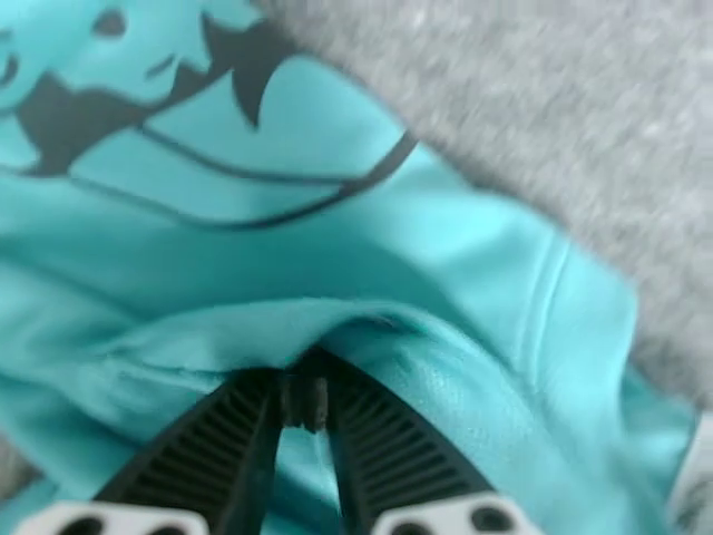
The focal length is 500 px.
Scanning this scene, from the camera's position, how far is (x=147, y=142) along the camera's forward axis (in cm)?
12.6

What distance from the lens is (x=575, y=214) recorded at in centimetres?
14.6

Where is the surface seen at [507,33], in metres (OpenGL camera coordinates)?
(0.041, 0.069, -0.148)

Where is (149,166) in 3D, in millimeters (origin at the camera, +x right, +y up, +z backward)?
(-54, 25, -126)

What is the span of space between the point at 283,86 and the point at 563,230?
87 millimetres

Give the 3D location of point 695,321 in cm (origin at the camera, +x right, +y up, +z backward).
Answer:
(9.5, -1.5, -14.5)

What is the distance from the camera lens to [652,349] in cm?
14.4

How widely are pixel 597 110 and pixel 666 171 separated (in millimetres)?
27

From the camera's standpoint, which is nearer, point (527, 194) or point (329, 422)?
point (329, 422)

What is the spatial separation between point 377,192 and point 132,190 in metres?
0.062

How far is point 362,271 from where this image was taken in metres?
0.131

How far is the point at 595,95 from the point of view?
0.486 feet

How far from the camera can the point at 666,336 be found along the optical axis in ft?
0.475

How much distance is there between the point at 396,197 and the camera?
0.429ft

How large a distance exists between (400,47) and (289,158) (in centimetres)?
5.0

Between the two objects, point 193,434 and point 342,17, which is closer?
point 193,434

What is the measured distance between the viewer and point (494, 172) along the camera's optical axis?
0.145m

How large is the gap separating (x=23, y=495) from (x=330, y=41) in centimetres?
14.8

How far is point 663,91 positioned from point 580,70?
2.6cm

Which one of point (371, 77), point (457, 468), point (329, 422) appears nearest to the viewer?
point (457, 468)

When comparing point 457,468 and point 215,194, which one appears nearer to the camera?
point 457,468

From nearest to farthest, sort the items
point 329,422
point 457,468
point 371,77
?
point 457,468 → point 329,422 → point 371,77

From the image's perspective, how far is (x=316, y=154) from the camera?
0.426ft
